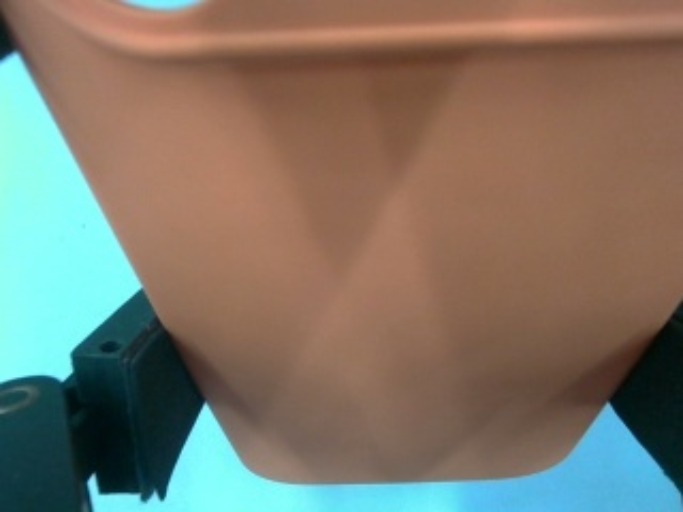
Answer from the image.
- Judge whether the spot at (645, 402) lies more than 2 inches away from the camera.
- yes
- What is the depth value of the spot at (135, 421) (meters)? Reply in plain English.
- The depth of the spot at (135, 421) is 0.063 meters.
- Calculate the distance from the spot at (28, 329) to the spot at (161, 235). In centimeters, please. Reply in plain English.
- The distance separating the spot at (28, 329) and the spot at (161, 235) is roughly 15.4 centimeters.
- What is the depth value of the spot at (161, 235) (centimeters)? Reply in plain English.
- The camera sees the spot at (161, 235) at a depth of 5.2 centimeters.
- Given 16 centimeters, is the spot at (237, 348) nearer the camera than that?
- yes
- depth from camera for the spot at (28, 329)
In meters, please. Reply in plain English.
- The camera sees the spot at (28, 329) at a depth of 0.170 meters.
